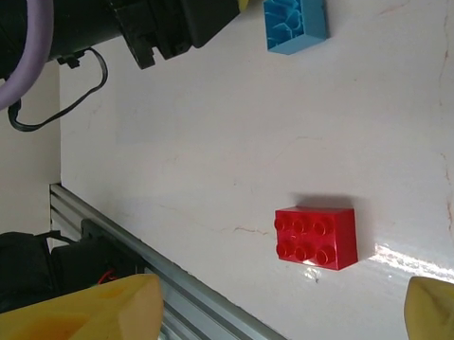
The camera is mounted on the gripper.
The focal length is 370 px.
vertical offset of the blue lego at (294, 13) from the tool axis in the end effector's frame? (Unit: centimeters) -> The up/down offset of the blue lego at (294, 13) from the tool axis, in the gripper's frame, is 5.0 centimeters up.
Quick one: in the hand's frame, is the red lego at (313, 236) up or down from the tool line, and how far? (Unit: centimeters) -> The up/down move of the end effector in its own frame that lines it up with the red lego at (313, 236) is 6.4 centimeters down.
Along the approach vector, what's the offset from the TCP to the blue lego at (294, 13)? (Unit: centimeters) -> Measured along the approach axis, the fingertips are short of the blue lego at (294, 13) by 17.1 centimeters.
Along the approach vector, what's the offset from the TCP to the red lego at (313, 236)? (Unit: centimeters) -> Measured along the approach axis, the fingertips are short of the red lego at (313, 236) by 10.4 centimeters.
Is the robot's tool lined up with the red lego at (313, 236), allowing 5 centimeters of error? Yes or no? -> No.
